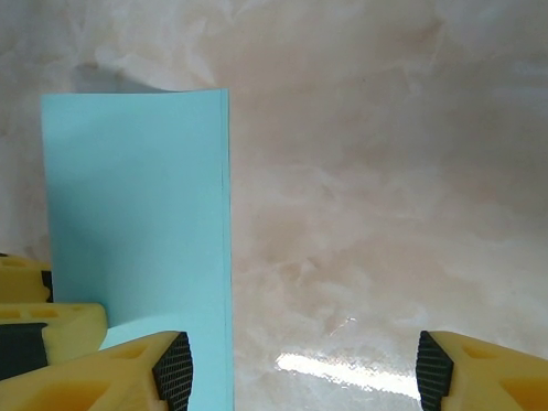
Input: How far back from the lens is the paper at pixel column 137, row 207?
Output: 19.3 cm.
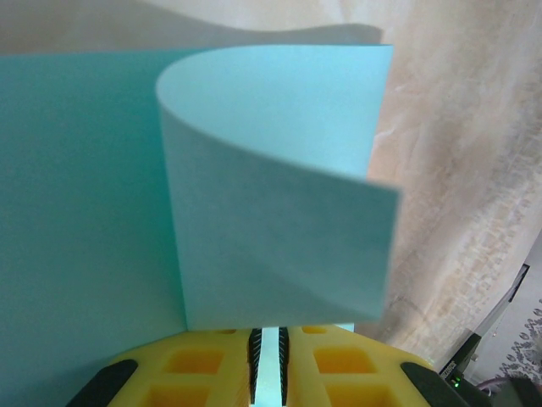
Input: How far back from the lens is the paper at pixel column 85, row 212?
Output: 5.1 cm.
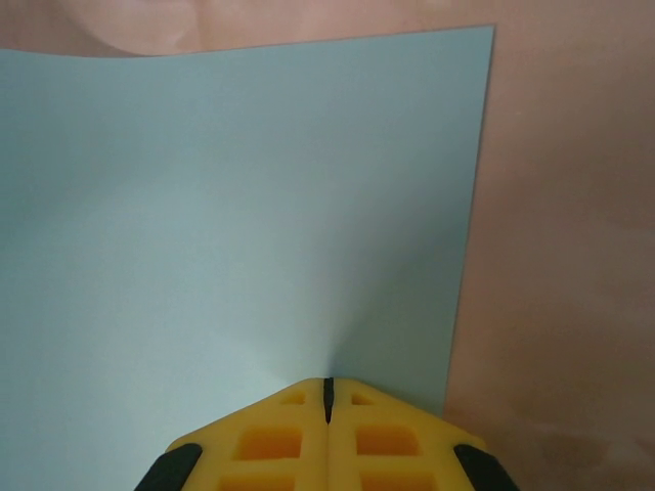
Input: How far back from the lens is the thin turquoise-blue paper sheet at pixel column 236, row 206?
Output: 9.7 cm.
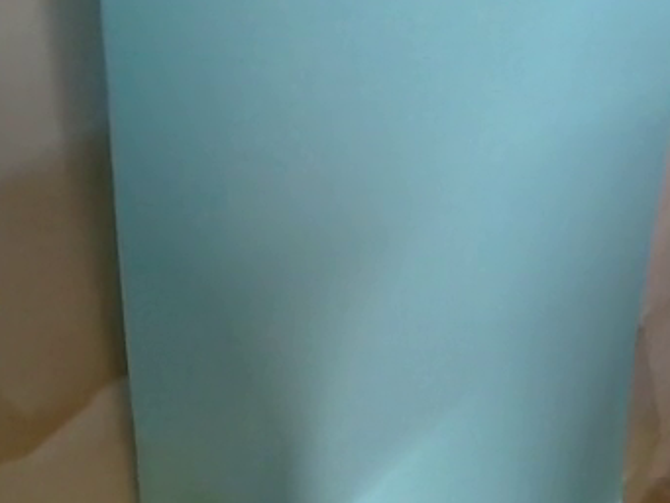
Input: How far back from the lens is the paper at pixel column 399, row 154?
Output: 9.1 cm.
